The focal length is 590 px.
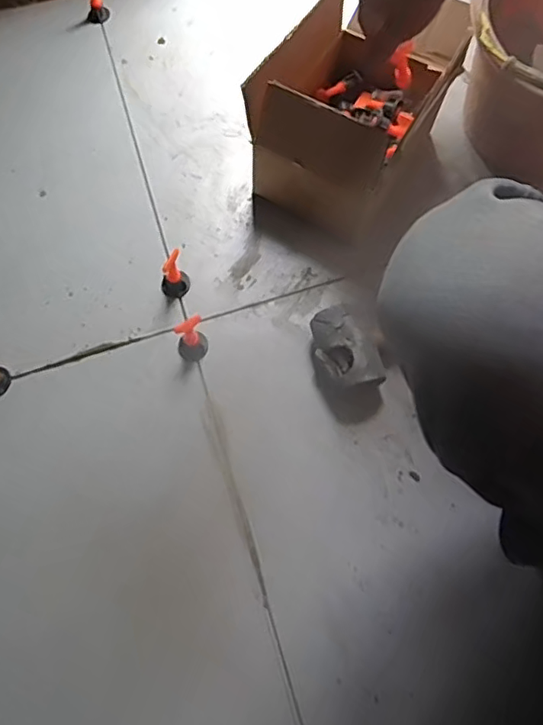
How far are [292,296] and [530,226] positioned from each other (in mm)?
457

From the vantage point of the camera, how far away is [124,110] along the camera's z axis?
2.584ft

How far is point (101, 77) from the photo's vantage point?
2.646 feet

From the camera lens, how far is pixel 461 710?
23.60 inches

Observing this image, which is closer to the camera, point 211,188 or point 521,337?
point 521,337

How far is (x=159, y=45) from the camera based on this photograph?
2.690 feet

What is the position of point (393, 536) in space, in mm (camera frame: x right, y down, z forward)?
(122, 166, 637)

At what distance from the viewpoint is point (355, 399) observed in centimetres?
67.2

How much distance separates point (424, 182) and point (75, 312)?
478 mm

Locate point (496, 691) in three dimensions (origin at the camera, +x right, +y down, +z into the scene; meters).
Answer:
(0.203, 0.287, 0.602)

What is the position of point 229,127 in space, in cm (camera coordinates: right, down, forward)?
(-6.0, -33.3, 77.8)

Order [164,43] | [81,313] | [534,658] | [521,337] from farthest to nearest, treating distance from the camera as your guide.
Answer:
[164,43] > [81,313] > [534,658] > [521,337]

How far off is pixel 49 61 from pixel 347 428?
0.69m

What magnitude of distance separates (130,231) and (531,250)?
1.870 feet

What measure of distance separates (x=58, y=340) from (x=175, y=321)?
0.453ft

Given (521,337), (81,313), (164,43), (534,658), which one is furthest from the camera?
(164,43)

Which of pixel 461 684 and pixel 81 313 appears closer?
pixel 461 684

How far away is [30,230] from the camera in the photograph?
73.4 cm

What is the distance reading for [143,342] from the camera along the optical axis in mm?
691

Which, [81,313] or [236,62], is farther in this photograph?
[236,62]

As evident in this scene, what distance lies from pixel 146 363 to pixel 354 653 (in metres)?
0.35

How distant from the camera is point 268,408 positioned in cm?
67.2

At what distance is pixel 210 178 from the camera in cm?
75.3
